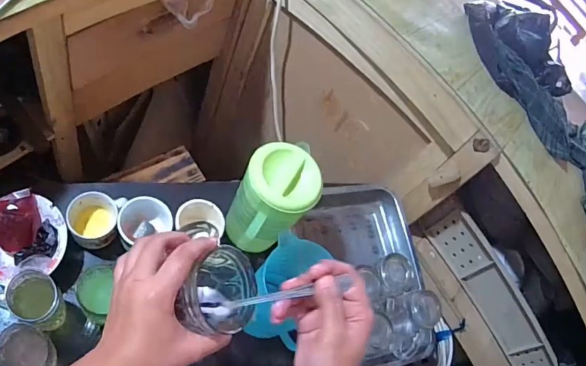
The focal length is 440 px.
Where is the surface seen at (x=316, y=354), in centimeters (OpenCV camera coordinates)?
(2.5, 13.6, 33.5)

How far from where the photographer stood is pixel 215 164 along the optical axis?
1355 mm

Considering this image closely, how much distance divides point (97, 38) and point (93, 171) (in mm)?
407

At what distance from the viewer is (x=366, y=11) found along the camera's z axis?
29.99 inches

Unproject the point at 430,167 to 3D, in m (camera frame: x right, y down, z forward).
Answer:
(0.276, -0.034, 0.832)

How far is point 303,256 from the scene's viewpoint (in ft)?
1.930

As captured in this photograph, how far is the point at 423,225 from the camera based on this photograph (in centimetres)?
96.0

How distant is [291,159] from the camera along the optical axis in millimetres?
629

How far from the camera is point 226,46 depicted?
105.2 centimetres

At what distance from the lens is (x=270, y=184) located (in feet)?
1.978

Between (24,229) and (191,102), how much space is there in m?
0.797

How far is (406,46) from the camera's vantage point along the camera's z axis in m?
0.742

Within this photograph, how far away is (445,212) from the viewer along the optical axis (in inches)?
35.90

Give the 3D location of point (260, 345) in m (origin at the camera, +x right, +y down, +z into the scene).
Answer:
(-0.045, 0.262, 0.675)

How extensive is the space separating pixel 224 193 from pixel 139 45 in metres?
0.325
